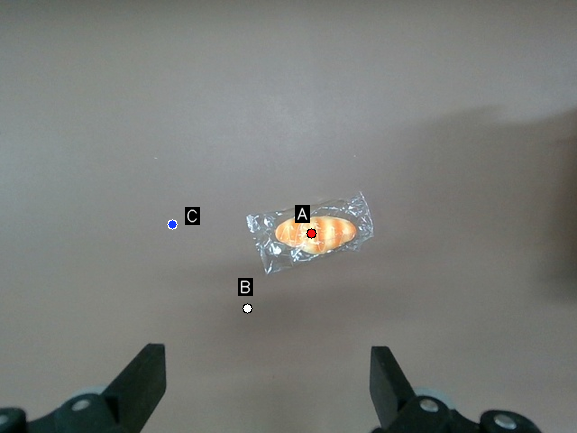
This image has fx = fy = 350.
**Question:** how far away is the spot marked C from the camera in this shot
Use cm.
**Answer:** 60.2 cm

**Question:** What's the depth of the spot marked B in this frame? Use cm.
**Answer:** 61.4 cm

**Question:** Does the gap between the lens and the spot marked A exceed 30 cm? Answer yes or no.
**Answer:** Yes

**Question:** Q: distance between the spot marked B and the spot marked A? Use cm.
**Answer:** 17.6 cm

